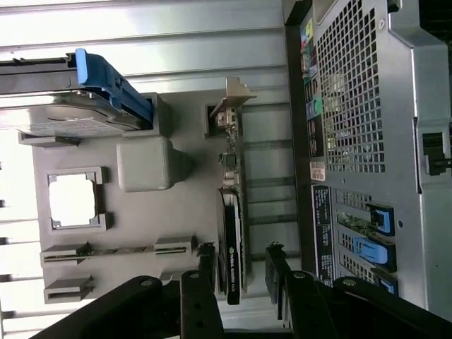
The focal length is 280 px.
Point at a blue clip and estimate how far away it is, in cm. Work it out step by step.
Pixel: (366, 248)
Opposite edges: (354, 242), (388, 260)
Apparent size = √((388 − 354)² + (260 − 242)²) = 38 px
Real size ≈ 2.3 cm
Distance = focal length × real size ÷ apparent size = 280 × 2.3 ÷ 38 = 16.9 cm
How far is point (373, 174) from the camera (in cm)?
16.7
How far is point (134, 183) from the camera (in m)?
0.148
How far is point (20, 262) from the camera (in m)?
0.296
